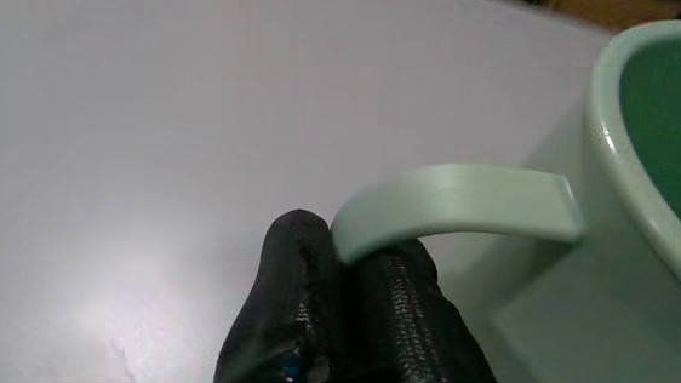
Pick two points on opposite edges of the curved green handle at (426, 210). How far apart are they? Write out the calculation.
Physical size ≈ 3.8 cm
Edges: (334, 219), (574, 197)
Size in the image = √((574 − 334)² + (219 − 197)²) = 241 px
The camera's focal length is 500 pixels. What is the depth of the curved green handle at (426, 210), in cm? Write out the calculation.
Depth = focal length × physical size ÷ size in the image = 500 × 3.8 ÷ 241 = 7.9 cm
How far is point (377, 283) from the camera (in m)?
0.071
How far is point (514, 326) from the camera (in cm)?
9.0
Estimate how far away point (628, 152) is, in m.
0.072
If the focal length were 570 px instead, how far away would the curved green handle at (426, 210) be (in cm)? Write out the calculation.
Depth = focal length × physical size ÷ size in the image = 570 × 3.8 ÷ 241 = 9.0 cm
